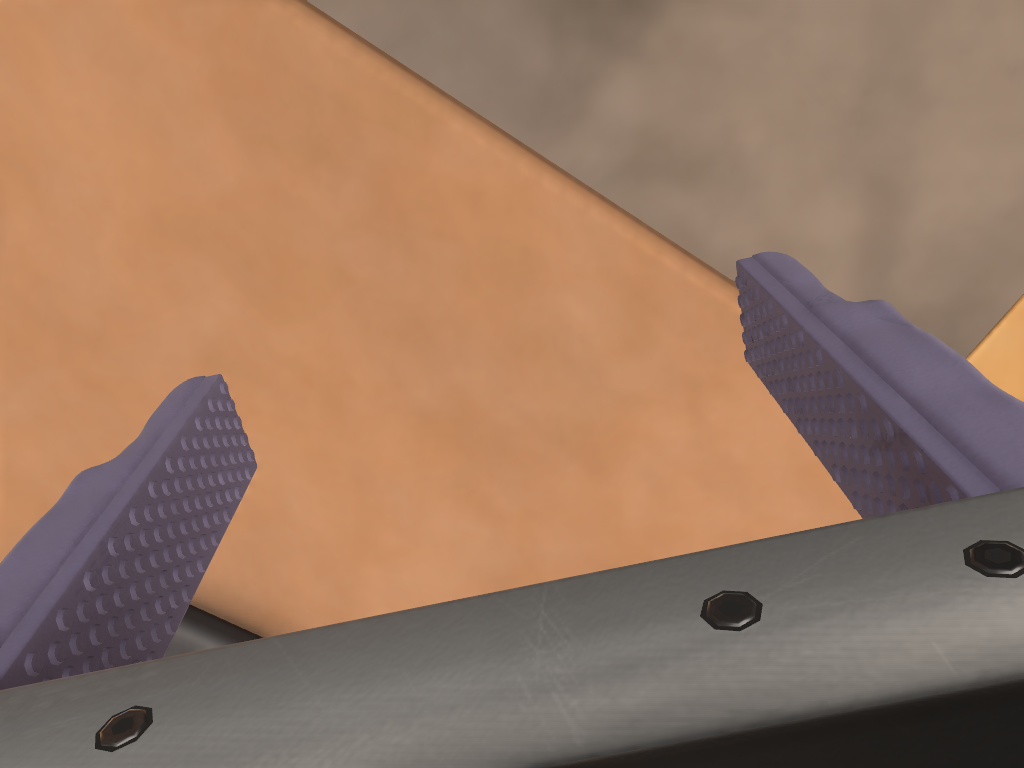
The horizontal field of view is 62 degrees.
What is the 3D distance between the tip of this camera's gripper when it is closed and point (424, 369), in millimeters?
244

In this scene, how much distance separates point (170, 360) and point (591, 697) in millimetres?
400

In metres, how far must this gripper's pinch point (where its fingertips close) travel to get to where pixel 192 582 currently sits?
0.073

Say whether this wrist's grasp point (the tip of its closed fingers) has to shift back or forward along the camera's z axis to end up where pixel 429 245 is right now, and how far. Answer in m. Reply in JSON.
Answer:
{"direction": "forward", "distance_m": 0.216}

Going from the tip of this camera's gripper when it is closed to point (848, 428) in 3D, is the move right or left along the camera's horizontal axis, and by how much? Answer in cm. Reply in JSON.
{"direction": "right", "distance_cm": 5.5}

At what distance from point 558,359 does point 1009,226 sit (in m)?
1.075

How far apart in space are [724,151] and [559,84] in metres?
0.244

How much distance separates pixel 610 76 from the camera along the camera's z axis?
1126 millimetres

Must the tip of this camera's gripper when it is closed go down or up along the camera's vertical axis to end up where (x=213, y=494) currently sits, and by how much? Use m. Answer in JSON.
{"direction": "down", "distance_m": 0.025}

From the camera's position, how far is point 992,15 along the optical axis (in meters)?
1.110

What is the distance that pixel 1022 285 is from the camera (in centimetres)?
126.0

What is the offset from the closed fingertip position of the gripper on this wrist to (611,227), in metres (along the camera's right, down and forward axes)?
(0.052, -0.070, 0.215)

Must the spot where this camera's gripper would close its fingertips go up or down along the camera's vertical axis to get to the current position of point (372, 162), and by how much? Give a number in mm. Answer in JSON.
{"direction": "up", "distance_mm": 96}

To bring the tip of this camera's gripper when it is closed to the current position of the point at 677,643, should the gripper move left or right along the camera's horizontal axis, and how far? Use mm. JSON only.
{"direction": "right", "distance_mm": 18}

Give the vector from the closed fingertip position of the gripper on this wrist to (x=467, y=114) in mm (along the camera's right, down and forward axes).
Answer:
(-14, -117, 197)

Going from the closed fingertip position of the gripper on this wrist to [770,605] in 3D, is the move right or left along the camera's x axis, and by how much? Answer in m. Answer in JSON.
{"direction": "right", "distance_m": 0.026}

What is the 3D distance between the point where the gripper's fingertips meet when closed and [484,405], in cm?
25.1

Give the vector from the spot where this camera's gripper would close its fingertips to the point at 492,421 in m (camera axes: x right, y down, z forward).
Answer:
(-0.004, 0.023, 0.254)

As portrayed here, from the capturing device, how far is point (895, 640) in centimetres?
6.1

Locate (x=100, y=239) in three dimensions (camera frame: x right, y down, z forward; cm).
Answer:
(-19.1, -6.7, 39.6)
